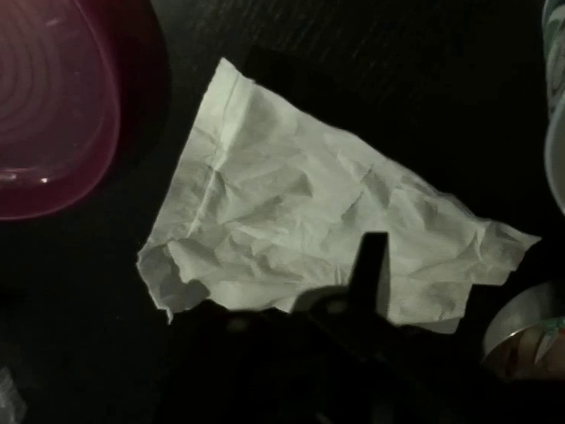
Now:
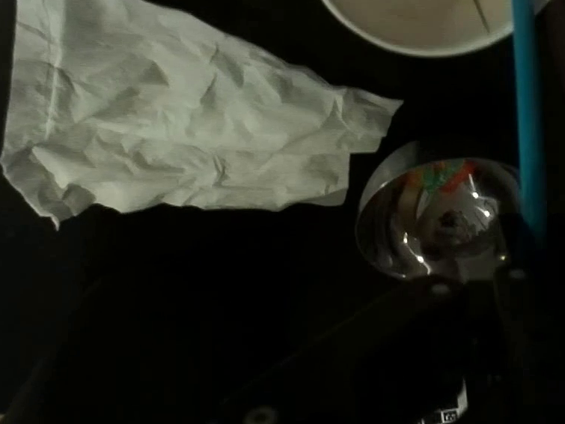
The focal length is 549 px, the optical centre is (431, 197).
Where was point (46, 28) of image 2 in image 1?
[218, 134]
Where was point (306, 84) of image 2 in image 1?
[451, 212]
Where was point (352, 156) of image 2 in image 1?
[475, 286]
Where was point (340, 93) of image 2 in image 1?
[484, 225]
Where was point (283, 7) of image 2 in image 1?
[443, 137]
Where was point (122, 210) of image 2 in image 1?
[231, 308]
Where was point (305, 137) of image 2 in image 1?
[438, 264]
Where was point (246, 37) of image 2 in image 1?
[400, 160]
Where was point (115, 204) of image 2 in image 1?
[226, 302]
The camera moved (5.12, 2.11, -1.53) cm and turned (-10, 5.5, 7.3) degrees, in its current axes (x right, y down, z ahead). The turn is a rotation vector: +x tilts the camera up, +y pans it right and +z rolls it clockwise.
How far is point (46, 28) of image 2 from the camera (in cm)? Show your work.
Match in image 1: (218, 134)
Lens distortion: small
With the camera's turn undone = (218, 134) rotated by (10, -5.5, -7.3) degrees = (133, 63)
Shift in x = 133 − 46 = 87 px
Pixels from centre = 133 − 431 = -298 px
Depth = (focal length × move right − pixels from centre × move ahead) / shift = (549 × 5.12 − (-298) × (-1.53)) / 87 = (2810.88 − 455.94) / 87 = 2354.94 / 87 = 27.1 cm
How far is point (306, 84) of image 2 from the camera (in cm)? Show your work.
Match in image 1: (451, 212)
Lens distortion: small
With the camera's turn undone = (451, 212) rotated by (10, -5.5, -7.3) degrees = (394, 116)
Shift in x = 394 − 306 = 88 px
Pixels from centre = 394 − 431 = -37 px
Depth = (focal length × move right − pixels from centre × move ahead) / shift = (549 × 5.12 − (-37) × (-1.53)) / 88 = (2810.88 − 56.61) / 88 = 2754.27 / 88 = 31.3 cm
